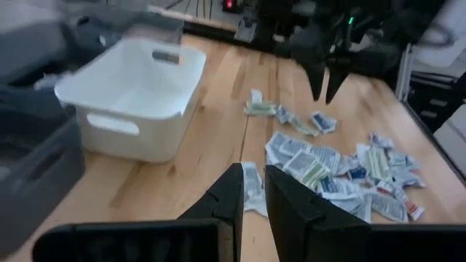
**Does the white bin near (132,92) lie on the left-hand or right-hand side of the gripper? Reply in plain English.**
Left for the white bin near (132,92).

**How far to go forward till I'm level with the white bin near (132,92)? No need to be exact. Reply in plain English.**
338 mm in the pointing direction.

